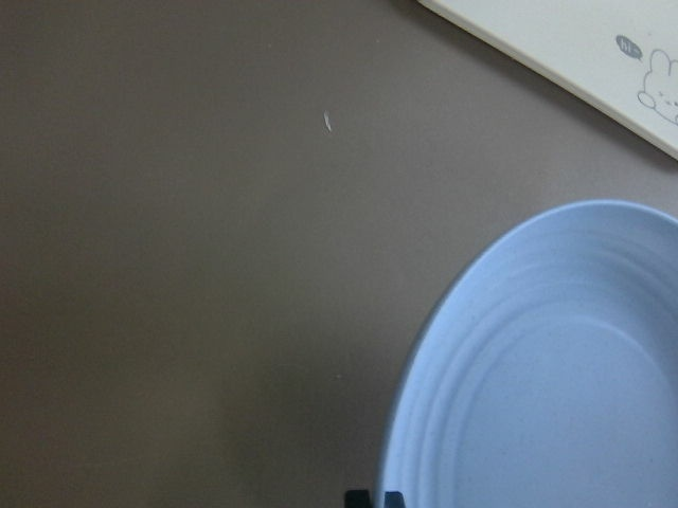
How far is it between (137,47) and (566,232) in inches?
8.53

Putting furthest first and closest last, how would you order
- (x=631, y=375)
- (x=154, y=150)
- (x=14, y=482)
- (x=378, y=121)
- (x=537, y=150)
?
(x=537, y=150) > (x=378, y=121) > (x=154, y=150) > (x=631, y=375) > (x=14, y=482)

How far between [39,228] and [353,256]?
0.146m

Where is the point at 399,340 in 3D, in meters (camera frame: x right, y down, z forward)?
(0.032, 0.044, 0.262)

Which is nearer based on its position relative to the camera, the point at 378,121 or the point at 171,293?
the point at 171,293

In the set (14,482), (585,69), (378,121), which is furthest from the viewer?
(585,69)

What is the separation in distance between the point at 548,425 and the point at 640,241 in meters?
0.083

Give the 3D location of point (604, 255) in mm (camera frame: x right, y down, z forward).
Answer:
(108, -1, 200)

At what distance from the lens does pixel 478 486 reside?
183mm

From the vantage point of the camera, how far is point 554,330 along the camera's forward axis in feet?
0.656

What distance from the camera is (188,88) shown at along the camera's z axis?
248mm

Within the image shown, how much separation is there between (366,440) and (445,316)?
0.103 meters

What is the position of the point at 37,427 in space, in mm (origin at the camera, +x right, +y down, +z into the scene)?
(-121, 68, 196)

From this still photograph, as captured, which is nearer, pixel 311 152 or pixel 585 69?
pixel 311 152

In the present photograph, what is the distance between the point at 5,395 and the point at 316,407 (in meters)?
0.130

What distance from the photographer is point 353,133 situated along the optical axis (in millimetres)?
278

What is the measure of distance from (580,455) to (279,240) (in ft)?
0.535

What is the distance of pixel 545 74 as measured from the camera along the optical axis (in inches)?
13.38

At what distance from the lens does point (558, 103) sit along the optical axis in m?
0.343

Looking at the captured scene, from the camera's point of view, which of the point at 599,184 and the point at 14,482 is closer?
the point at 14,482

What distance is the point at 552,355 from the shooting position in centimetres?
19.9

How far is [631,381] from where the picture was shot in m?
0.211

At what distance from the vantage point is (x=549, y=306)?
0.652ft
